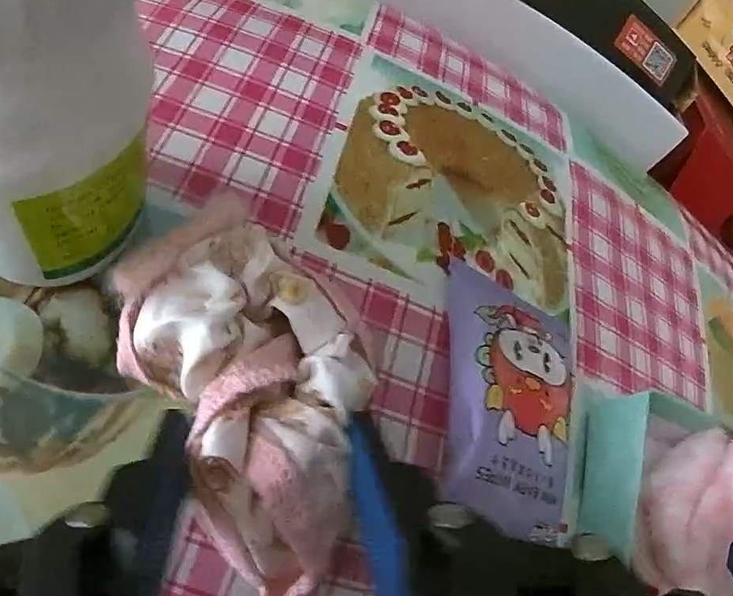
The spot at (250, 317) — depth? Reply in plain English. Answer: 120 millimetres or so.
please estimate depth for the crumpled pink-and-white scrunchie seen at (258, 383)
Reply in plain English. Answer: About 111 millimetres.
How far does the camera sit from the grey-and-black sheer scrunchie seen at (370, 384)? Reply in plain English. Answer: I'd need a view that shows the grey-and-black sheer scrunchie, and this one doesn't.
